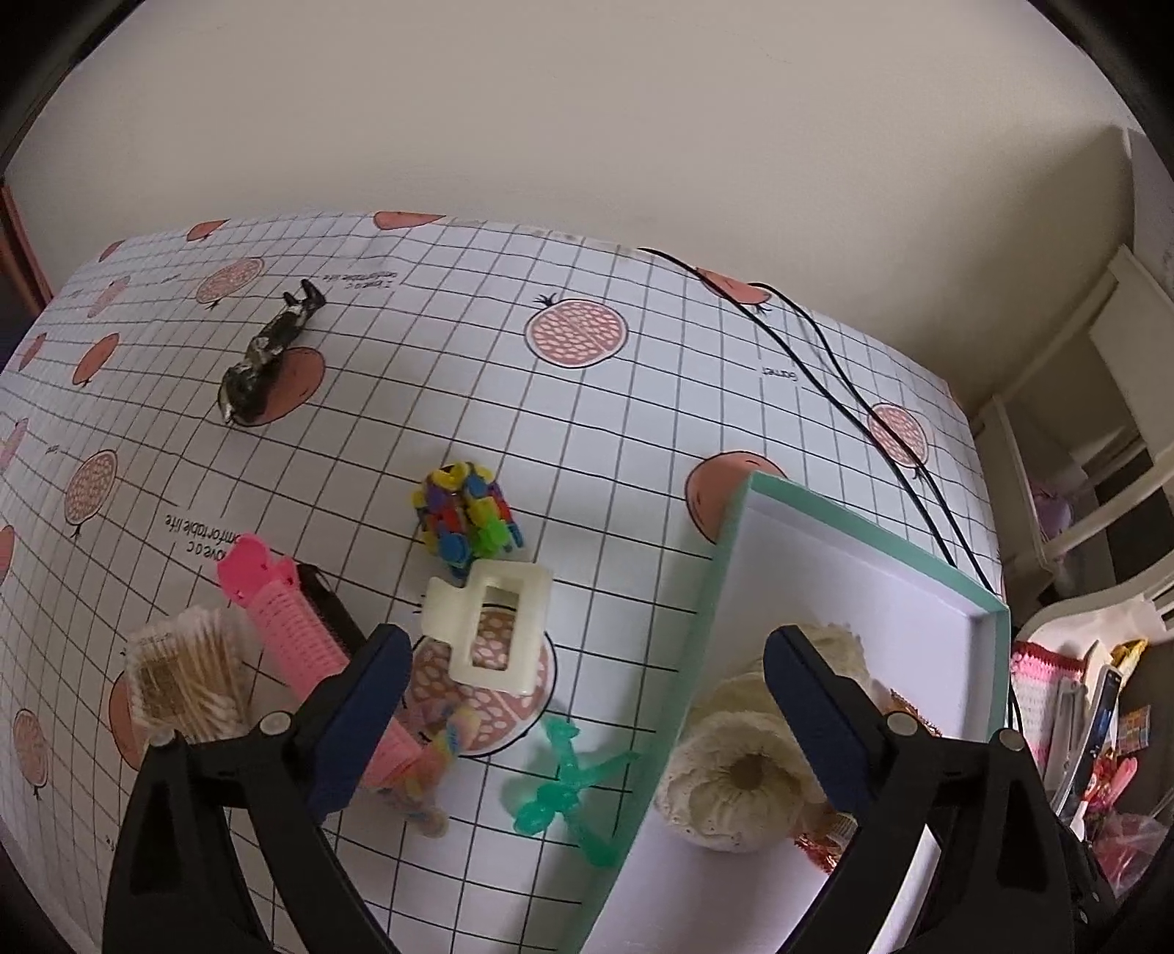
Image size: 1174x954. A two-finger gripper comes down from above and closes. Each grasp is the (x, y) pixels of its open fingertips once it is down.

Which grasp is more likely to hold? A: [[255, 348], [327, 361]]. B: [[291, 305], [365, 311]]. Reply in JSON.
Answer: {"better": "A", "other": "off_balance"}

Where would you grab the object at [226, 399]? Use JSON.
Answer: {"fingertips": [[214, 402], [279, 421]]}

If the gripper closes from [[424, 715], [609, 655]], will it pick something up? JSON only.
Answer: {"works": false, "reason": "slips"}

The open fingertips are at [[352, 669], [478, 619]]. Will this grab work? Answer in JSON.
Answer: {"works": false, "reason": "finger_hits_object"}

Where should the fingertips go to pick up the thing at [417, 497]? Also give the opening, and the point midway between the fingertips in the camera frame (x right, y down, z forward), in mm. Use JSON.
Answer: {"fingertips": [[406, 600], [571, 575]], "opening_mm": 74, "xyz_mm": [-41, 36, 190]}

